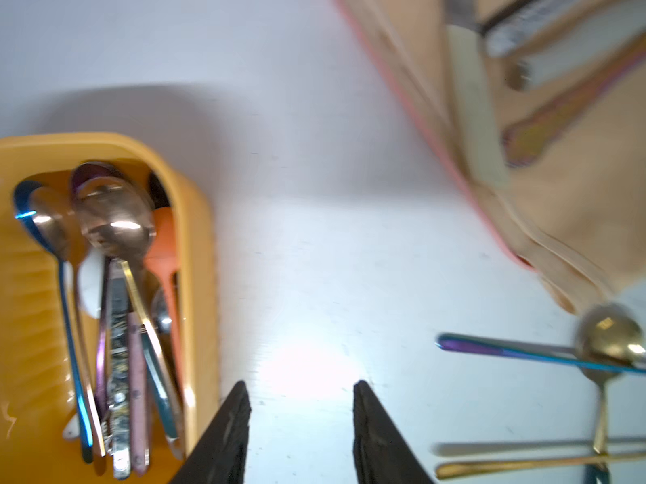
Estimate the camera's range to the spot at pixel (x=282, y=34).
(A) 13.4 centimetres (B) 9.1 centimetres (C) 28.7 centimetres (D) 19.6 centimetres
(D) 19.6 centimetres
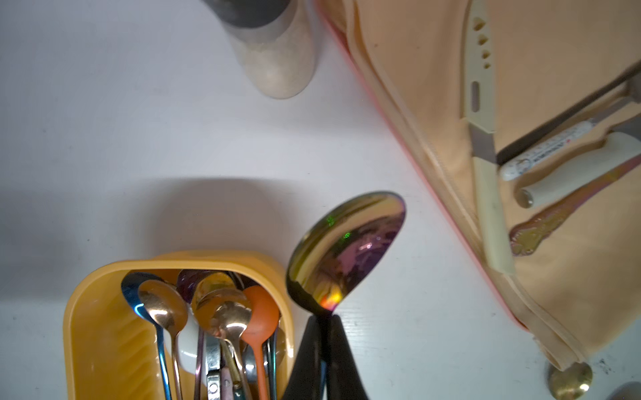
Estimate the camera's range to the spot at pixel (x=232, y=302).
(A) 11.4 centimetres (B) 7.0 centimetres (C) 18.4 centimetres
(C) 18.4 centimetres
